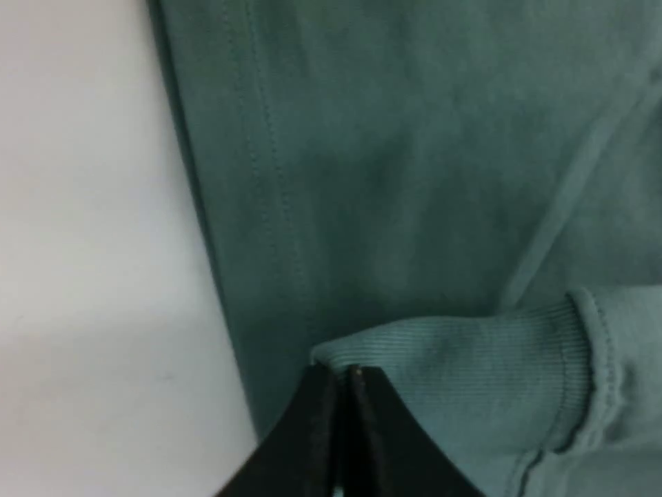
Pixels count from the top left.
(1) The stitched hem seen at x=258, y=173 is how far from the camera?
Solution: approx. 0.174m
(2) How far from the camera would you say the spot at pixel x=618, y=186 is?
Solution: approx. 0.194m
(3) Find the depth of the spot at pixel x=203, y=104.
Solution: approx. 0.170m
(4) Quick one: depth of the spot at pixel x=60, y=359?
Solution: approx. 0.171m
